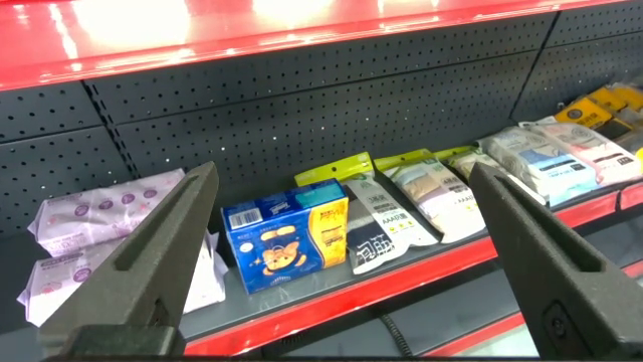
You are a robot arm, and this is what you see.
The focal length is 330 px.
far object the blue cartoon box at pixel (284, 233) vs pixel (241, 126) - Pixel (241, 126)
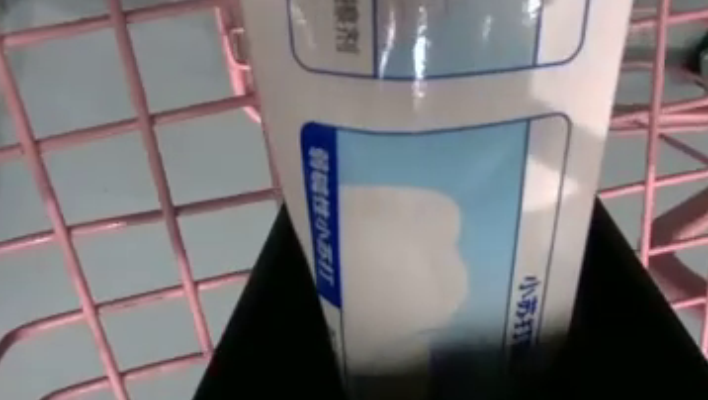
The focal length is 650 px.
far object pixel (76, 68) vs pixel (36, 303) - Pixel (36, 303)
